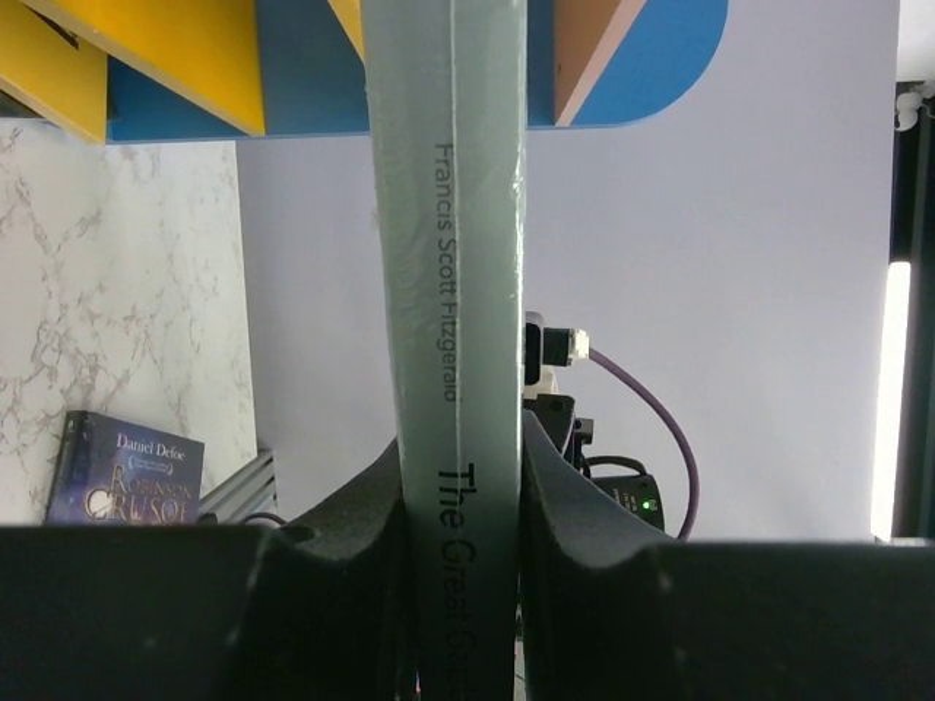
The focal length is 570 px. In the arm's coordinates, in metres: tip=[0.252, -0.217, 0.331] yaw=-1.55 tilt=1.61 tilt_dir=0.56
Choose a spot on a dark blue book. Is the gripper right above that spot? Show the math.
Dark blue book: pixel (124, 473)
Where the gripper would land: left of the picture
Offset right in the picture ≈ 0.162 m
Offset up in the picture ≈ 0.279 m
Picture right, in the arm's axes = (cos(yaw), sin(yaw)) = (cos(-1.55), sin(-1.55)) = (0.021, -1.000)
Picture up, in the arm's axes = (-sin(yaw), cos(yaw)) = (1.000, 0.021)
Move = offset right × picture right + offset up × picture up = 0.162 × (0.021, -1.000) + 0.279 × (1.000, 0.021) = (0.282, -0.156) m
New position = tip + move = (0.252, -0.217) + (0.282, -0.156) = (0.534, -0.373) m
Length of the move = √(0.282² + (-0.156)²) = 0.322 m
Lined up (within 0.02 m)? 0.322 ≥ 0.02, so no
